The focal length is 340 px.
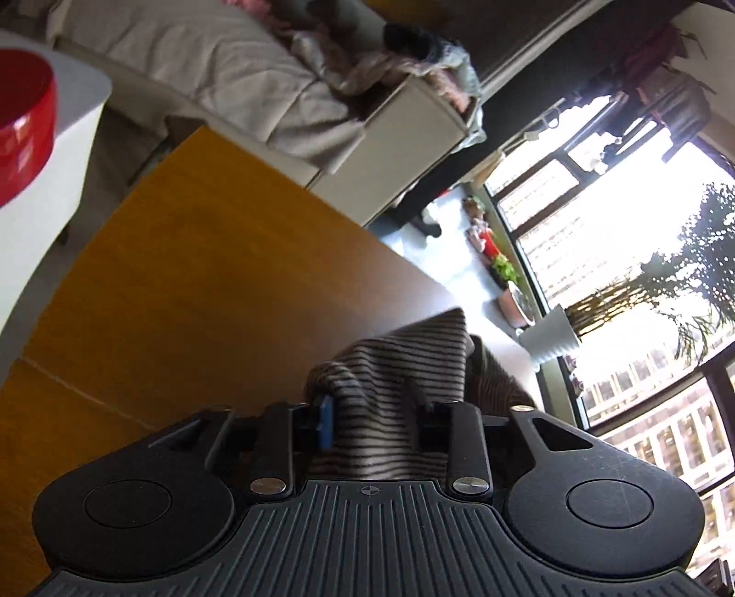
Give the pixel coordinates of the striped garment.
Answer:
(391, 368)

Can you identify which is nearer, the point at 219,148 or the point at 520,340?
the point at 219,148

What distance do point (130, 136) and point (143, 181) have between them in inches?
34.51

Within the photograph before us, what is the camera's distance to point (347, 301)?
0.280 meters

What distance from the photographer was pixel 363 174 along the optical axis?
0.922m

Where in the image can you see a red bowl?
(23, 115)

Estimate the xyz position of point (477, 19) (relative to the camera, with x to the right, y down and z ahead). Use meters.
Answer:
(0.493, -1.309, 1.120)

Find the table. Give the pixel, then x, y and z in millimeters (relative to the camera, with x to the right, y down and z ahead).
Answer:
(207, 299), at (-96, -3, 188)

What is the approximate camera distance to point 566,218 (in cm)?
259.5

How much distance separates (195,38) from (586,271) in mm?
2717

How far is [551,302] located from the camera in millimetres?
2433

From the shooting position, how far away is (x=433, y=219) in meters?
1.959

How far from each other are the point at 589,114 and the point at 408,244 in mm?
2800

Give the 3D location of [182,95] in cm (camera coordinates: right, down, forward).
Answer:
(-49.7, -55.3, 68.8)

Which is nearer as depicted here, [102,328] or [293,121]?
[102,328]

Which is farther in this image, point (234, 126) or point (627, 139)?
point (627, 139)

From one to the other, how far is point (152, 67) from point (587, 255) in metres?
2.848

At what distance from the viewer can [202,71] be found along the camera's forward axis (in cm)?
64.7

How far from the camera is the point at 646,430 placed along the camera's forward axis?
4.718ft

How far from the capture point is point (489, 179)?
3676 millimetres
